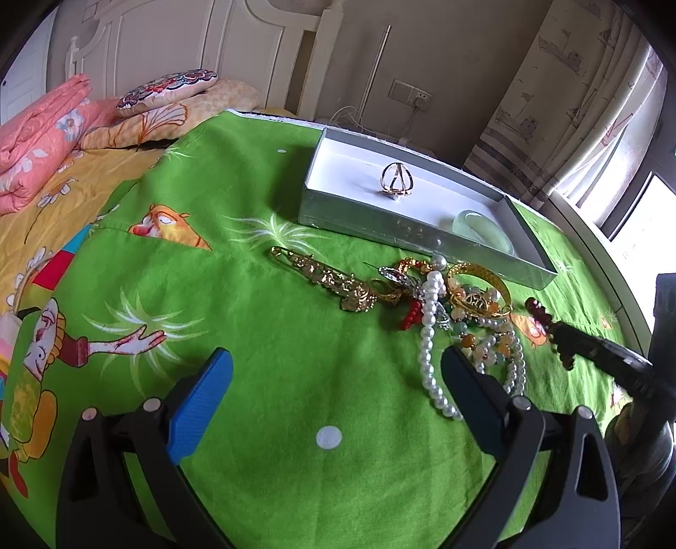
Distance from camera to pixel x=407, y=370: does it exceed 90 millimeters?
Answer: Yes.
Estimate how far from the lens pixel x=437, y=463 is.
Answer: 10.5 centimeters.
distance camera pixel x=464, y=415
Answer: 8.2 centimeters.
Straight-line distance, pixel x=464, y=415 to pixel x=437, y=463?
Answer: 5.1 centimeters.
